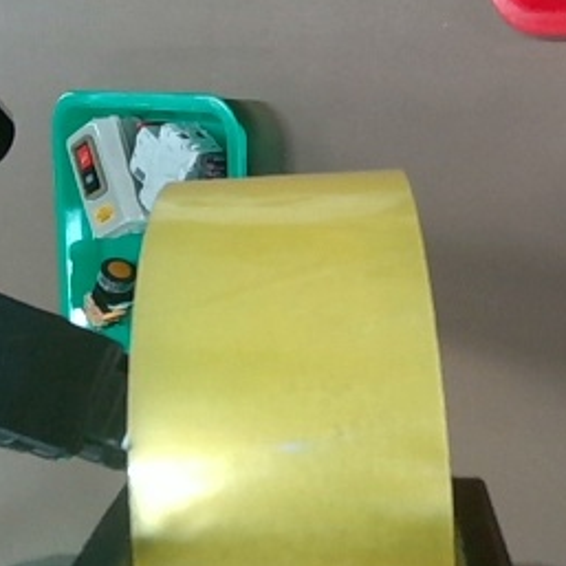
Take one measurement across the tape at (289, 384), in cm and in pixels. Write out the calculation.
True size ≈ 5.1 cm
Edge pixels: (128, 470), (448, 438)
Size in pixels = √((448 - 128)² + (470 - 438)²) = 322 px
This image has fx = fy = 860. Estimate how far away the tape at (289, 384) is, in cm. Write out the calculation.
Depth = focal length · true size / size in pixels = 860 · 5.1 / 322 = 13.6 cm
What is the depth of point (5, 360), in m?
0.22
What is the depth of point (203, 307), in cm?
14.6
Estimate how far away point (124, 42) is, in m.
0.78
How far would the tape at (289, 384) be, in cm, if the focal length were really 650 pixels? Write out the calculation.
Depth = focal length · true size / size in pixels = 650 · 5.1 / 322 = 10.3 cm
